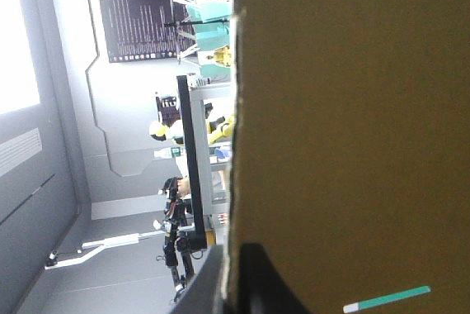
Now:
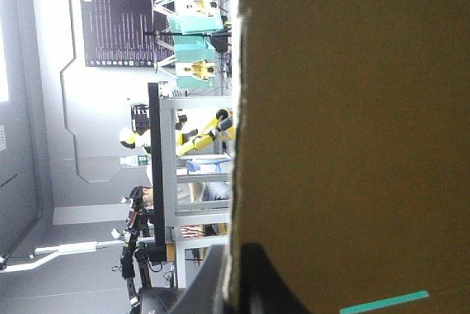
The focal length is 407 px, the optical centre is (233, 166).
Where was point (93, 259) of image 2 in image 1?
[137, 250]
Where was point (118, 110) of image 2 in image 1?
[144, 104]
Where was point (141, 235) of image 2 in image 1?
[180, 225]
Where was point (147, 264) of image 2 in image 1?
[188, 252]
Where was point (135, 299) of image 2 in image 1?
[180, 286]
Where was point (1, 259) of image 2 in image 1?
[52, 256]
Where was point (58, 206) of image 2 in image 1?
[95, 201]
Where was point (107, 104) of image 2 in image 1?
[133, 99]
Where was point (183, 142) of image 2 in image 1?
[211, 130]
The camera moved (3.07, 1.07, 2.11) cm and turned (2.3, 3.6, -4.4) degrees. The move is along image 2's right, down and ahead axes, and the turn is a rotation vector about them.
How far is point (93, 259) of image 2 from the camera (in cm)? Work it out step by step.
Same point in image 1: (137, 250)
Lens distortion: small
With the camera's turn undone = (137, 250) rotated by (-2.3, -3.6, 4.4) degrees = (102, 260)
Shift in x = 102 − 93 = 9 px, too small to triangulate
Estimated depth ≈ 396.6 cm
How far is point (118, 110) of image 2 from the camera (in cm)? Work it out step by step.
Same point in image 1: (144, 104)
Lens distortion: small
With the camera's turn undone = (144, 104) rotated by (-2.3, -3.6, 4.4) degrees = (122, 112)
Shift in x = 122 − 118 = 4 px, too small to triangulate
Estimated depth ≈ 441.4 cm
